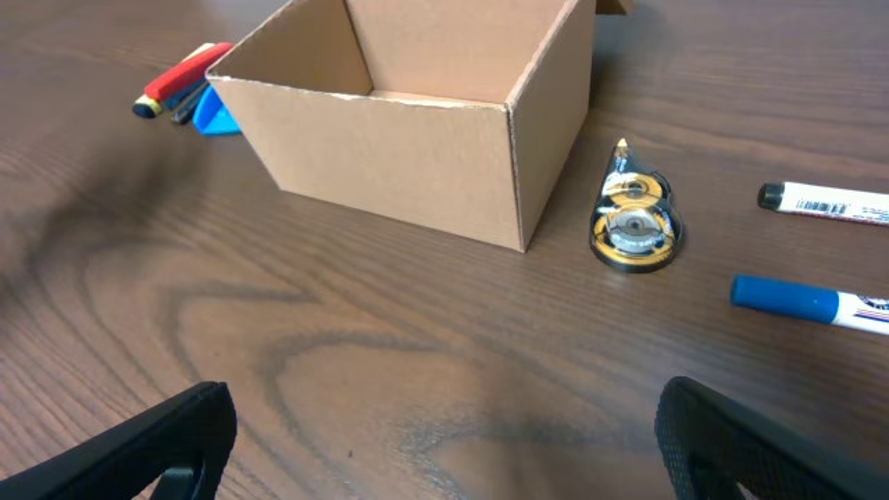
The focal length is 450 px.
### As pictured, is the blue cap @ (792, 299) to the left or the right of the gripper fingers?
right

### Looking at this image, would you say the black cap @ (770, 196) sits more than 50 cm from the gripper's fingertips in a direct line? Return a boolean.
false

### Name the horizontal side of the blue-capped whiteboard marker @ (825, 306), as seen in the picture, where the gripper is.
left

